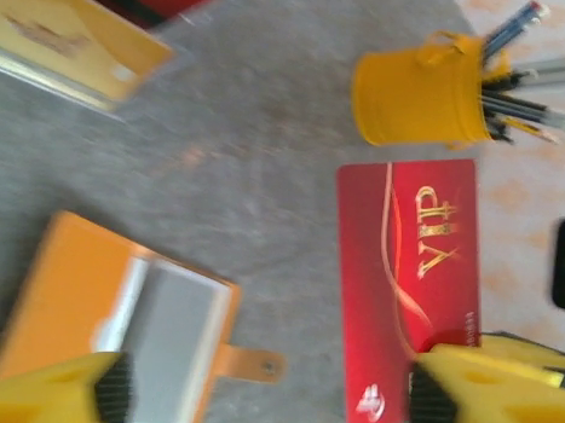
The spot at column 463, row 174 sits 15.9 centimetres from the camera.
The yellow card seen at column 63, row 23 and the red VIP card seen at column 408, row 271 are 17.4 centimetres apart.
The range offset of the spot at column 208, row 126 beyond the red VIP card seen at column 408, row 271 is 16.1 centimetres.
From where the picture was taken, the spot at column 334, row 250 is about 44.3 centimetres away.
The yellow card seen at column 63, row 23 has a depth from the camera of 19.8 centimetres.
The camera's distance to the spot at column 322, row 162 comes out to 42.1 centimetres.
